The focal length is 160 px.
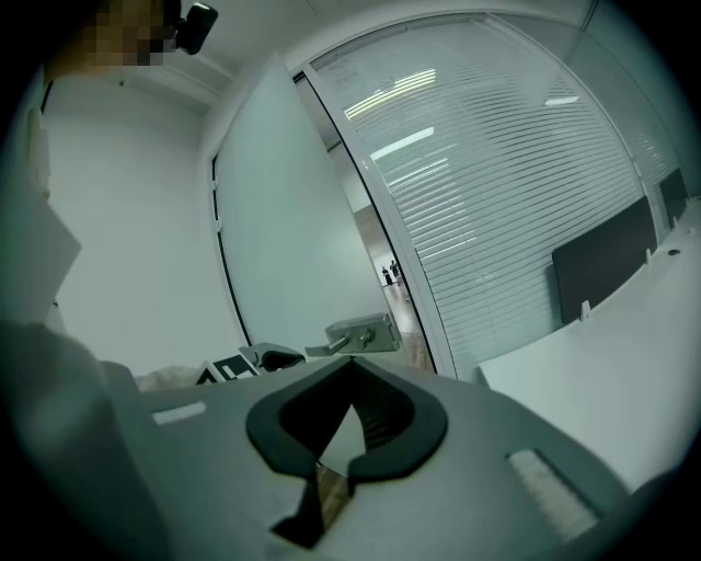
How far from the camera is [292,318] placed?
0.642 metres

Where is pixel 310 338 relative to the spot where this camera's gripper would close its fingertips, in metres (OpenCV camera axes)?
(-0.158, 0.188, 0.514)

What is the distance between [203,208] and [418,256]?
1.291 metres

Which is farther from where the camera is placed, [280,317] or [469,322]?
[280,317]

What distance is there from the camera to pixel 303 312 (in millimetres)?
619

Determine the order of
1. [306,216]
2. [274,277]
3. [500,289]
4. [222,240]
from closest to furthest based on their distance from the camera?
[500,289] < [306,216] < [274,277] < [222,240]

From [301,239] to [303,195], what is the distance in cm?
16.7

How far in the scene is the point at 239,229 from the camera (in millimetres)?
723

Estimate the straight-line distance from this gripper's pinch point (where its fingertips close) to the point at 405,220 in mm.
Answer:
434

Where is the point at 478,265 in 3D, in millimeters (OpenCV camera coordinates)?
(349, -31, 394)

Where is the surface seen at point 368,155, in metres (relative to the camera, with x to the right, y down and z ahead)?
(0.052, -0.388, 0.455)

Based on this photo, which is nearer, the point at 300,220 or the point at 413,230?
the point at 413,230

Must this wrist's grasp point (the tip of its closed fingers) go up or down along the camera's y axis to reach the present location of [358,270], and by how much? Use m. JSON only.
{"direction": "up", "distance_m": 0.075}

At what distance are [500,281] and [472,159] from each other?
0.359 metres

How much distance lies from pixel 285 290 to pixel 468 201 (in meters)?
0.702

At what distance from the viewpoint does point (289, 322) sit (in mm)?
650

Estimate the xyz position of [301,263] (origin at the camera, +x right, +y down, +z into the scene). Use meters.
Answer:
(-0.188, -0.050, 0.599)

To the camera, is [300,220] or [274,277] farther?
[274,277]

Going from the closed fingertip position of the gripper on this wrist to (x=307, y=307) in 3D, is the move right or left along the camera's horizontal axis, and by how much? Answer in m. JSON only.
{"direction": "left", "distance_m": 0.164}

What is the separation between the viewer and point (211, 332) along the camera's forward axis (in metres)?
0.772

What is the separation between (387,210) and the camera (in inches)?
17.82

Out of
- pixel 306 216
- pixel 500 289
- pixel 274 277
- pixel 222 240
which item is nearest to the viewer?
pixel 500 289

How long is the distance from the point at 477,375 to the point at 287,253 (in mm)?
798

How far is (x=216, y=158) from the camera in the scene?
2.664 feet

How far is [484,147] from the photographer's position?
1.093ft

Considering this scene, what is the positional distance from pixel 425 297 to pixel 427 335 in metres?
0.116

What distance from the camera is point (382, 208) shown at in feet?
1.498
